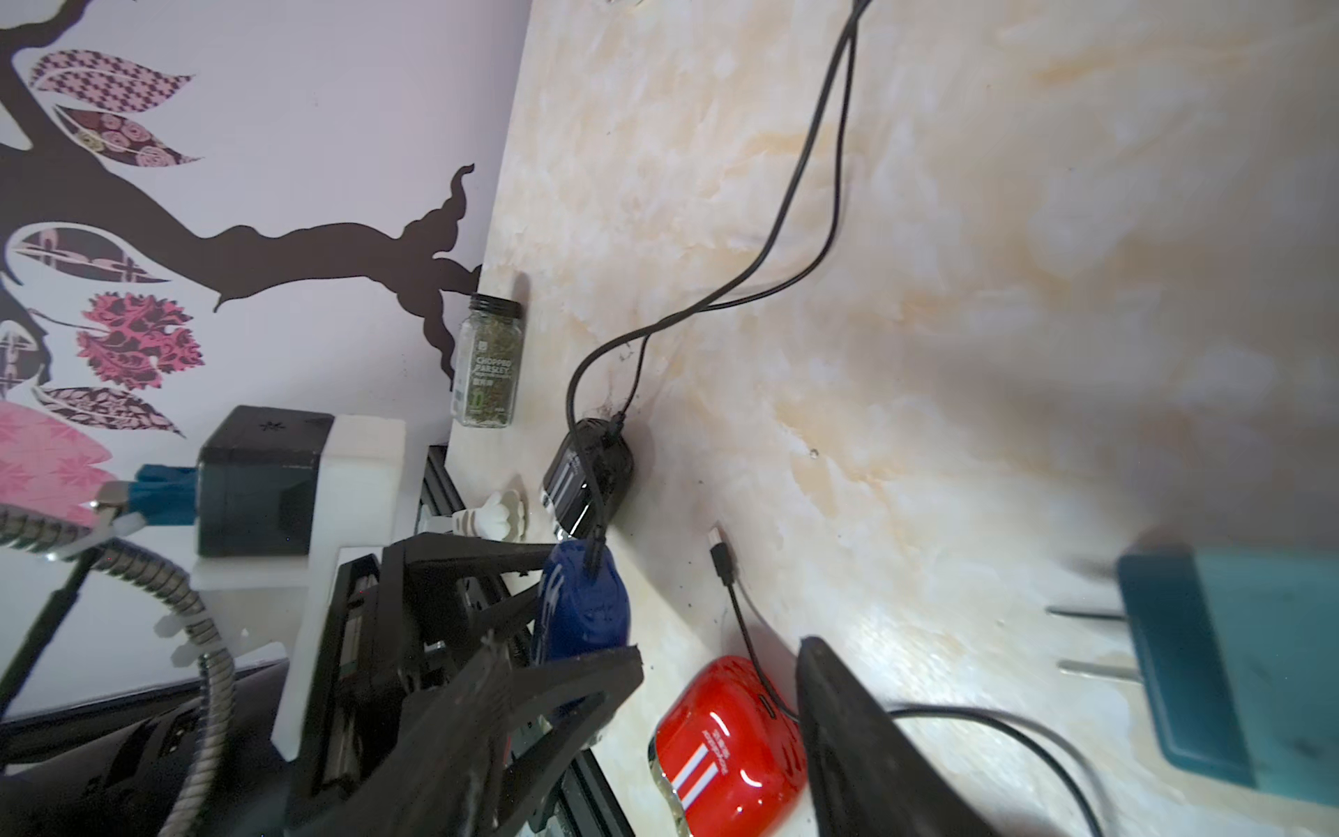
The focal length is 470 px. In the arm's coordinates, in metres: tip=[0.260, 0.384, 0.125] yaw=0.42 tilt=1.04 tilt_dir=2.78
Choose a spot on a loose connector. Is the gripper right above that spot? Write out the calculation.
Loose connector: pixel (721, 552)
Spot straight below the gripper: (903, 600)
Offset right in the image ≈ -0.079 m
Offset up in the image ≈ 0.010 m
Image right, in the arm's axes = (cos(yaw), sin(yaw)) = (cos(0.42), sin(0.42)) = (0.913, 0.408)
Image up, in the arm's axes = (-sin(yaw), cos(yaw)) = (-0.408, 0.913)
Move = offset right · image right + offset up · image up = -0.079 · (0.913, 0.408) + 0.010 · (-0.408, 0.913) = (-0.076, -0.023) m
Target = tip + move = (0.260, 0.384) + (-0.076, -0.023) = (0.184, 0.361) m
Distance to move = √((-0.076)² + (-0.023)²) = 0.079 m
Lined up (within 0.02 m)? 0.079 ≥ 0.02, so no
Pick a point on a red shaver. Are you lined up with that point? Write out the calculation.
Red shaver: pixel (717, 743)
Spot straight below the gripper: (903, 600)
Offset right in the image ≈ -0.062 m
Offset up in the image ≈ -0.055 m
Image right, in the arm's axes = (cos(yaw), sin(yaw)) = (cos(0.42), sin(0.42)) = (0.913, 0.408)
Image up, in the arm's axes = (-sin(yaw), cos(yaw)) = (-0.408, 0.913)
Move = offset right · image right + offset up · image up = -0.062 · (0.913, 0.408) + (-0.055) · (-0.408, 0.913) = (-0.034, -0.076) m
Target = tip + move = (0.260, 0.384) + (-0.034, -0.076) = (0.226, 0.308) m
Distance to move = √((-0.034)² + (-0.076)²) = 0.083 m
Lined up (within 0.02 m)? 0.083 ≥ 0.02, so no
